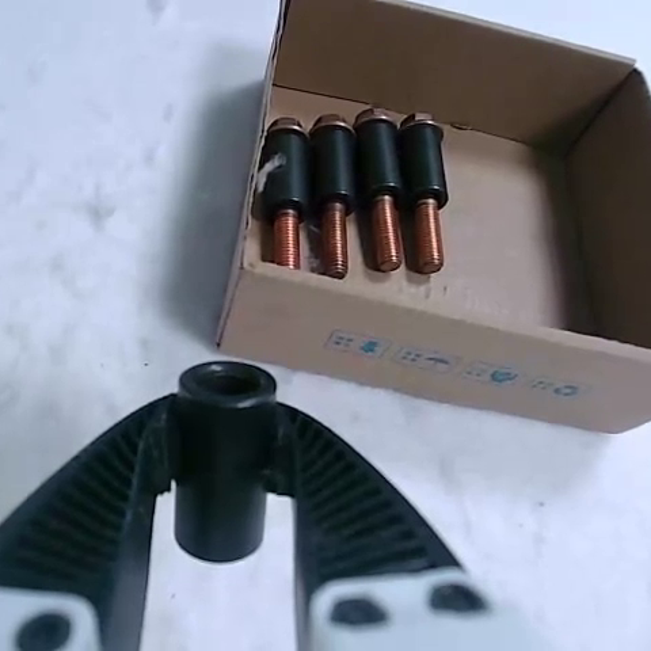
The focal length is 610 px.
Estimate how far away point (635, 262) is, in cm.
23.2
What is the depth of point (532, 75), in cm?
25.5
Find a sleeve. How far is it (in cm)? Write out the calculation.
Location: (224, 475)
Endpoints: (181, 462), (274, 464)
Size in the image = sqrt((274 - 181)^2 + (464 - 462)^2) = 93 px
Physical size ≈ 1.9 cm
Depth = focal length * physical size / size in the image = 610 * 1.9 / 93 = 12.5 cm
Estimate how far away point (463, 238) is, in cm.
25.5
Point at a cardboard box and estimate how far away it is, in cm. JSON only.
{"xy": [421, 368], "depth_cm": 19.8}
